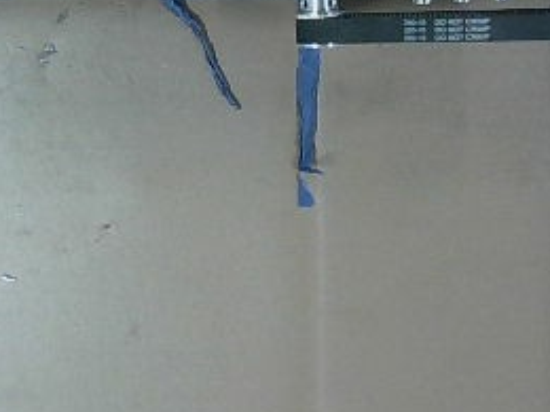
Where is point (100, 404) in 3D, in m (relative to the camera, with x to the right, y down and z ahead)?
(-0.084, 0.094, 0.478)

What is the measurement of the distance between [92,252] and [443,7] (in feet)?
0.644

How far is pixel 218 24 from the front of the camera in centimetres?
42.8

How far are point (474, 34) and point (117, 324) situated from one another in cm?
21.5

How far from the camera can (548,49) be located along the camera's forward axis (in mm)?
435

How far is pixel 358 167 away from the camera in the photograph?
44.8cm

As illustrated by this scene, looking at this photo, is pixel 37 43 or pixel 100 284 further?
pixel 100 284

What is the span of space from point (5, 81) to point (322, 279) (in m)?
0.171

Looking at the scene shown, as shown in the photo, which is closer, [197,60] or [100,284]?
[197,60]

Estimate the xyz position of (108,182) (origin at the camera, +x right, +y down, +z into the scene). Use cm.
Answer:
(-7.6, -1.1, 44.7)

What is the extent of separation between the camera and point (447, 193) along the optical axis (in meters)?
0.453

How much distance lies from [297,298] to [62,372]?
0.117 m

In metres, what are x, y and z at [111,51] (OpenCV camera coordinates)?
(-0.073, -0.069, 0.431)

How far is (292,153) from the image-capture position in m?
0.446

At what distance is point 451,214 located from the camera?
45.5cm

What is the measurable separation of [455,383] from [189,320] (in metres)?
0.129

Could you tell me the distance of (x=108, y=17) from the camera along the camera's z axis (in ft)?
1.399

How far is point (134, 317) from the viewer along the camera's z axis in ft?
1.529

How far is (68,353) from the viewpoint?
47.0cm

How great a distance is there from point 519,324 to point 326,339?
0.294ft

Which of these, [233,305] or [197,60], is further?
[233,305]
